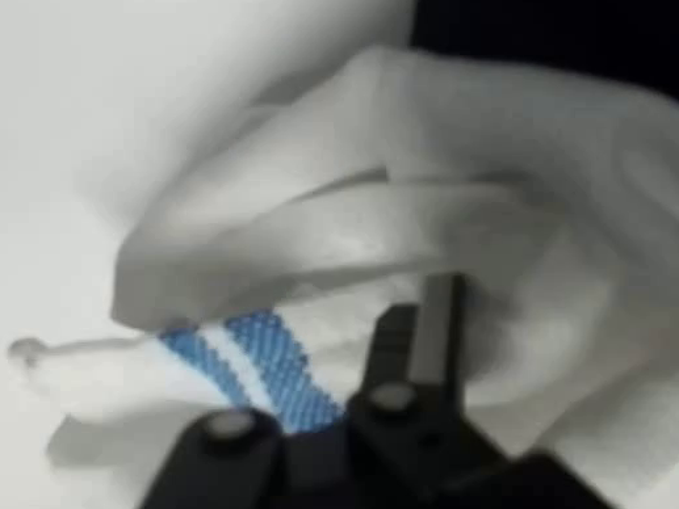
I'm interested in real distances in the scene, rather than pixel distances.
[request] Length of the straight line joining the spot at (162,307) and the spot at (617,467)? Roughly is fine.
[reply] That's roughly 4 inches.
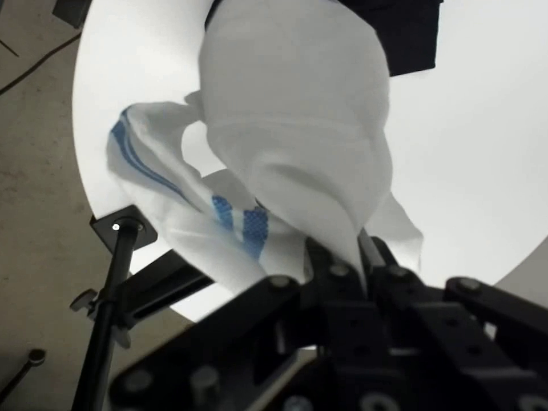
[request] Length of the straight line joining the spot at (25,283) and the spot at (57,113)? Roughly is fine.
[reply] That's roughly 29 inches.
